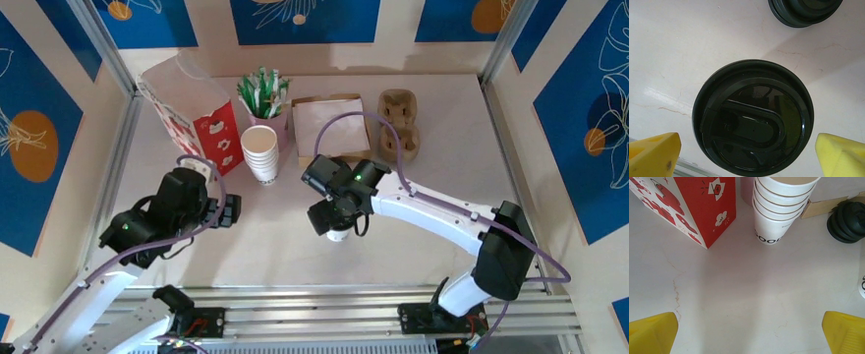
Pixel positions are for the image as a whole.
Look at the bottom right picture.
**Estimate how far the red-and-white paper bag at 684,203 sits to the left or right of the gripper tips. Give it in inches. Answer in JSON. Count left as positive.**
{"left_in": 3.5}

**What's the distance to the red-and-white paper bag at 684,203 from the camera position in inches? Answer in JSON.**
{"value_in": 7.7}

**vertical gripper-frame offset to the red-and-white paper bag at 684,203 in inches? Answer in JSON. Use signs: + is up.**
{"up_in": 2.5}

